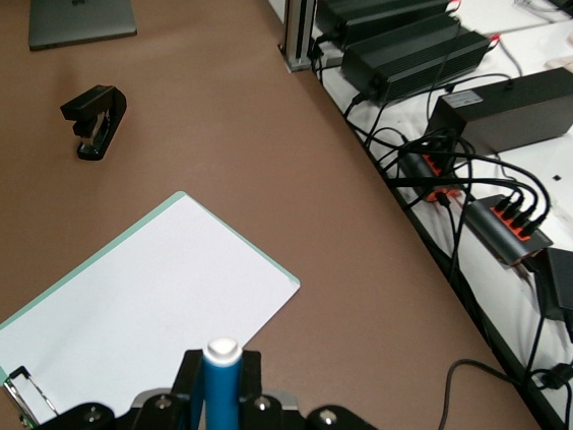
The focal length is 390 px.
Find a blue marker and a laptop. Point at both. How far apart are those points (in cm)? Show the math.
Blue marker: pixel (221, 354), depth ≈ 14.9 cm
Laptop: pixel (68, 15), depth ≈ 82.8 cm
Offset across the image ≈ 63.3 cm
Depth offset = 82.8 - 14.9 = 67.9 cm
Total distance = √(offset across the image² + depth offset²) = √(63.3² + 67.9²) = 92.8 cm
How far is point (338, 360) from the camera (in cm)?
42.5
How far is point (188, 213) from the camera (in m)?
0.537
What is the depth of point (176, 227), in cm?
52.4
